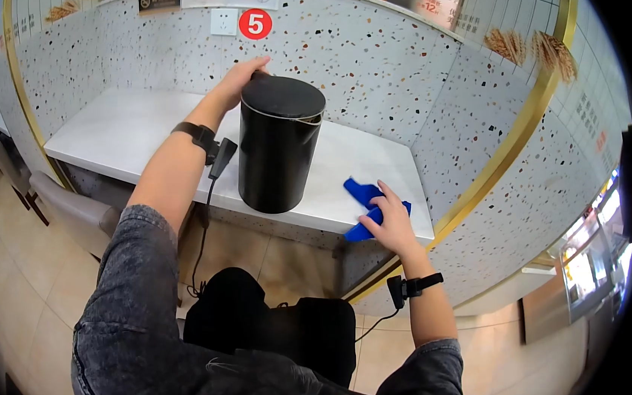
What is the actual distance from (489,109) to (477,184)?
169 millimetres

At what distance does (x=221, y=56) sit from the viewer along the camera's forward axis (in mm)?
587

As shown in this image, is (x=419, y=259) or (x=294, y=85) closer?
(x=294, y=85)

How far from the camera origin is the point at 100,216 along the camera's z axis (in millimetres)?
345

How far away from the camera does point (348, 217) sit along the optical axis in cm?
49.2

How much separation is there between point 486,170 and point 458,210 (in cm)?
11.4

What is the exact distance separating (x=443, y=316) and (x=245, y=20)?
84.0 centimetres

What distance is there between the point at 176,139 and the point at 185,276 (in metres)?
0.990

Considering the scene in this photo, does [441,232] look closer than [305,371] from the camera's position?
No

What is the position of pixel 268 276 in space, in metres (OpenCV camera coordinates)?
(-0.243, 0.416, 1.159)

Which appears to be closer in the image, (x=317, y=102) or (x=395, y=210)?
(x=317, y=102)

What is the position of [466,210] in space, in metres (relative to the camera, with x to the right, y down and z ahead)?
(0.342, 0.032, 0.443)

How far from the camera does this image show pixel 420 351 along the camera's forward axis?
1.023 feet

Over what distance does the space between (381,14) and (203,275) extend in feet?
4.215

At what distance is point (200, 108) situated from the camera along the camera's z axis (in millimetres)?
310

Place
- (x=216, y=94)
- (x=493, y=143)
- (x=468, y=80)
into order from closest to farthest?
(x=216, y=94), (x=493, y=143), (x=468, y=80)

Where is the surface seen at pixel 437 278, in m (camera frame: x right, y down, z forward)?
(0.245, 0.160, 0.400)

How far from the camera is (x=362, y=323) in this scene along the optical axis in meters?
1.098

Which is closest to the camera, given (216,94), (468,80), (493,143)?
(216,94)

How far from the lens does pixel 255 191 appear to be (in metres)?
0.433

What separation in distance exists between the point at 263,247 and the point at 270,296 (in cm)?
30.8

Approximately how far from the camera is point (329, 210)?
1.614ft

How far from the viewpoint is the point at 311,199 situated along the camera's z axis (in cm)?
50.6
